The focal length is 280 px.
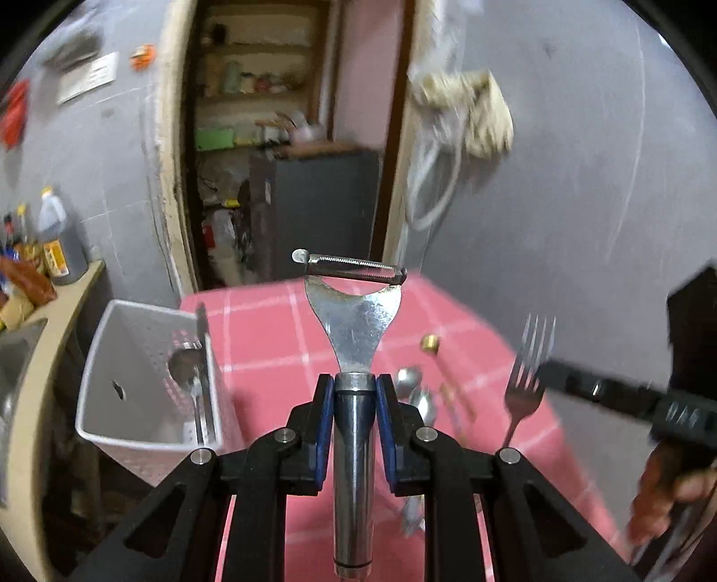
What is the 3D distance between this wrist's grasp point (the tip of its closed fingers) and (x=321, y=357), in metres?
0.233

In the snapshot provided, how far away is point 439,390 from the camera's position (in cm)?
32.7

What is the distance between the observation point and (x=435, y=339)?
39.2 centimetres

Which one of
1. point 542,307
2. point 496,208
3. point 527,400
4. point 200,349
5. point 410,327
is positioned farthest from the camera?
point 496,208

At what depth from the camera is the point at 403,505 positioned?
0.212 meters

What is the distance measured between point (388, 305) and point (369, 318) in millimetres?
13

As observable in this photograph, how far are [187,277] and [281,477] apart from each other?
79.2 cm

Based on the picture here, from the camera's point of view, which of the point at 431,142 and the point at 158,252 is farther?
the point at 431,142

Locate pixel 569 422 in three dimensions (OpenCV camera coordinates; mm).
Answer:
(612, 313, 559)

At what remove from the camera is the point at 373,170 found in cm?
115.1

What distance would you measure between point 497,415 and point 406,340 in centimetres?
16.8

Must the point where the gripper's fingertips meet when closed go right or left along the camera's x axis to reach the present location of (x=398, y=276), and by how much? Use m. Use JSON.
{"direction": "right", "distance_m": 0.022}

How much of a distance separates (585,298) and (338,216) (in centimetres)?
102.6

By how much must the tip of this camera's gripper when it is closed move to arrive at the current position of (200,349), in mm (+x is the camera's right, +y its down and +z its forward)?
(-124, -5, 66)

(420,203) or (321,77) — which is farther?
(321,77)

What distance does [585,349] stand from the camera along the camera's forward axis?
1.661 feet

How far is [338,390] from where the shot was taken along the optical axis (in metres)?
0.108

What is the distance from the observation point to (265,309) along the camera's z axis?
40.0 centimetres

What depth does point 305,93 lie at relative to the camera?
148.2 cm

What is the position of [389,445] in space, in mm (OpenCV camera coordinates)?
(10, 40, 76)

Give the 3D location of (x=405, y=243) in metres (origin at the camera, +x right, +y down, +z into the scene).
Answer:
(0.186, -0.247, 0.964)

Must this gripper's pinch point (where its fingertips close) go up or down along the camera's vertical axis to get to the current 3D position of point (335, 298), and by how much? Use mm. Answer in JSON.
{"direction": "up", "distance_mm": 41}

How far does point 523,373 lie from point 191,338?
0.765 feet

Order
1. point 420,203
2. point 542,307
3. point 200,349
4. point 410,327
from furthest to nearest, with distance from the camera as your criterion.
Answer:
1. point 420,203
2. point 542,307
3. point 410,327
4. point 200,349

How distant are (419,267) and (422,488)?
3.417ft

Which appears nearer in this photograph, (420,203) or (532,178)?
(532,178)

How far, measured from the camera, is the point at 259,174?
1132 mm
